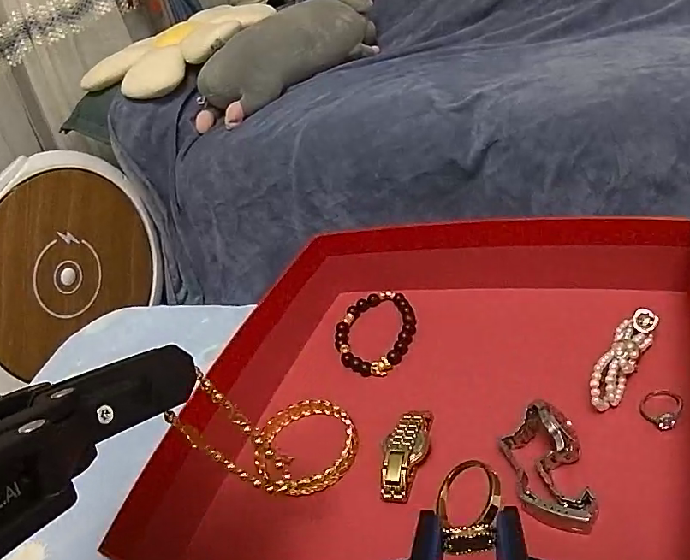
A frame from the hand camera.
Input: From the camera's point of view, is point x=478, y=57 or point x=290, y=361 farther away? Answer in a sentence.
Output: Out of point x=290, y=361 and point x=478, y=57, the one further from the camera is point x=478, y=57.
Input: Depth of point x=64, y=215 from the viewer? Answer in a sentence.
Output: Point x=64, y=215 sits 988 mm from the camera.
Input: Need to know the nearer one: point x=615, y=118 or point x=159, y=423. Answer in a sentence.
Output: Comparing point x=615, y=118 and point x=159, y=423, the smaller distance from the camera belongs to point x=159, y=423.
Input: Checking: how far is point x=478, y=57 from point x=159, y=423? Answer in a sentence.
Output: Taking depth into account, point x=478, y=57 and point x=159, y=423 are 815 mm apart.
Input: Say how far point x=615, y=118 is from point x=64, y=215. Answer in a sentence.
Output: From point x=615, y=118 to point x=64, y=215 it is 1000 mm.
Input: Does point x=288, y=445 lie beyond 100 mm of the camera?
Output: Yes
